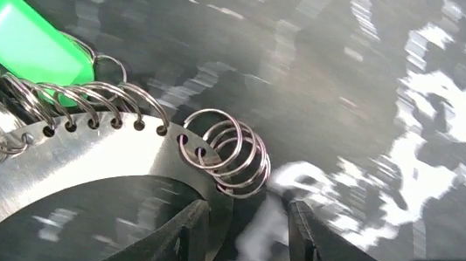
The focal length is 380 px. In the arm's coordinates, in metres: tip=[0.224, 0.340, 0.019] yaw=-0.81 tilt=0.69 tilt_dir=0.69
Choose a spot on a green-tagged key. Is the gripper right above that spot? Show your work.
Green-tagged key: pixel (10, 30)
Where the gripper would land: (246, 205)
Error right in the picture ≈ -0.077 m
Error up in the picture ≈ 0.066 m
Picture right, in the arm's axes = (cos(yaw), sin(yaw)) = (cos(-0.81), sin(-0.81)) = (0.689, -0.724)
Picture up, in the arm's axes = (-sin(yaw), cos(yaw)) = (0.724, 0.689)
Move = error right × picture right + error up × picture up = -0.077 × (0.689, -0.724) + 0.066 × (0.724, 0.689) = (-0.005, 0.101) m
Target = tip + move = (0.224, 0.340) + (-0.005, 0.101) = (0.219, 0.441) m
Length of the move = √((-0.005)² + 0.101²) = 0.101 m
Lined up (within 0.02 m)? 0.101 ≥ 0.02, so no
